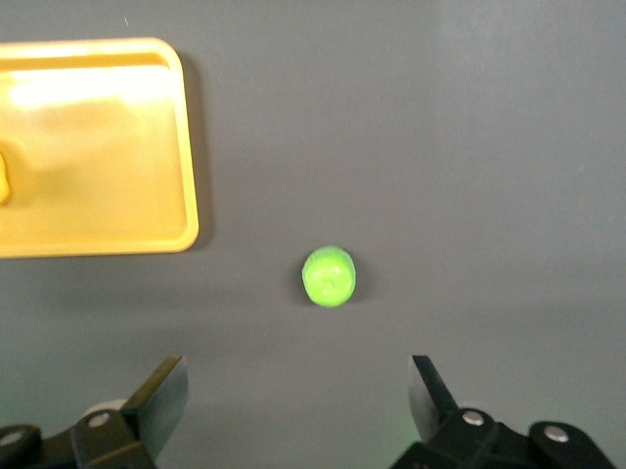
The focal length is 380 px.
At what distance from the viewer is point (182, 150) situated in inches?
19.05

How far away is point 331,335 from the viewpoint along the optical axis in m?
0.565

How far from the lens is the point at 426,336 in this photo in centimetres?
56.3

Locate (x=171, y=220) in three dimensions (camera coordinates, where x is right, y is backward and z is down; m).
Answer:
(-0.201, -0.528, -0.022)

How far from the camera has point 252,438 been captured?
0.603 metres

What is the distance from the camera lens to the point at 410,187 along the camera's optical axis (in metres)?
0.517

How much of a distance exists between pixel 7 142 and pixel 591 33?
30.54 inches

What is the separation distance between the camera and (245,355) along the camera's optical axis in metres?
0.573

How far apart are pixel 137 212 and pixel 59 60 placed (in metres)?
0.209

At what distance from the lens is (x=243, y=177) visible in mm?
517

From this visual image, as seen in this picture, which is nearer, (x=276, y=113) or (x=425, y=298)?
(x=276, y=113)

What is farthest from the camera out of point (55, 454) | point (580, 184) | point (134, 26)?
point (580, 184)

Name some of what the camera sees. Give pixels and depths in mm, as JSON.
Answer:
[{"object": "tray", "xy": [98, 155], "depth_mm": 509}, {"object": "apple", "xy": [330, 277], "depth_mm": 475}]

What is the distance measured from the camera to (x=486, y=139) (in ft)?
1.650

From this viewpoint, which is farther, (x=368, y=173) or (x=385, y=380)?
(x=385, y=380)

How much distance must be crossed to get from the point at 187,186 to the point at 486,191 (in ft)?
1.322

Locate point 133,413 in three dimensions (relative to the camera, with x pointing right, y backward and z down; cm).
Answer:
(-5.6, -11.5, 5.5)

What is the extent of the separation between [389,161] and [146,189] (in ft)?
1.099
